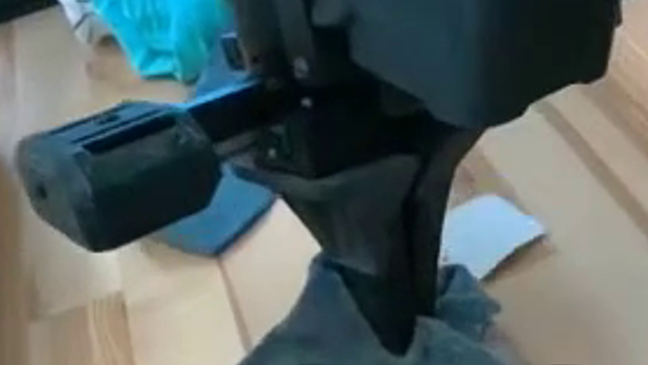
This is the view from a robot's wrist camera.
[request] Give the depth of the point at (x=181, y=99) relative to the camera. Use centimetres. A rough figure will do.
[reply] That's 45 centimetres.
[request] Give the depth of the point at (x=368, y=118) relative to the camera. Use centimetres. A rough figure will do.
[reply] That's 20 centimetres.
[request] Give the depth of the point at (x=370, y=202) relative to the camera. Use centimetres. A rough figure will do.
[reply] That's 21 centimetres.
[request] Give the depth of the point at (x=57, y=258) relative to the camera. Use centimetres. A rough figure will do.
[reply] That's 37 centimetres.
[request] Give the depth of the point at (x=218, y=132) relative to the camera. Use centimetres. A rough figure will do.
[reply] That's 20 centimetres.
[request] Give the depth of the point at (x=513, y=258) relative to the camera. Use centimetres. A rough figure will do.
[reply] That's 31 centimetres.
